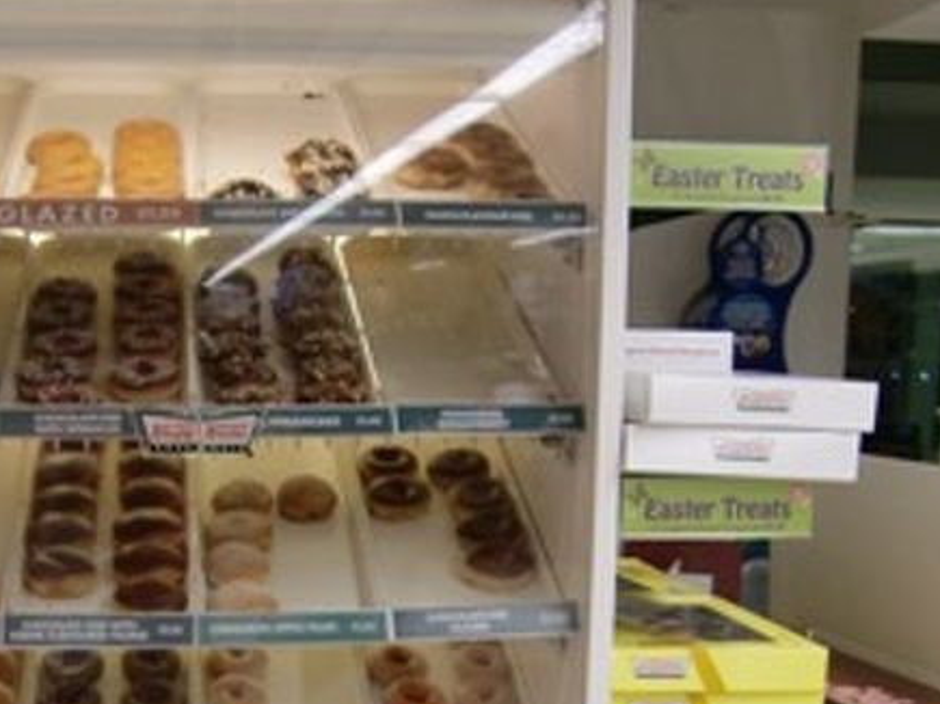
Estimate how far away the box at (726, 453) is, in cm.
198.2
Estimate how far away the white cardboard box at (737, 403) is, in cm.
197.6
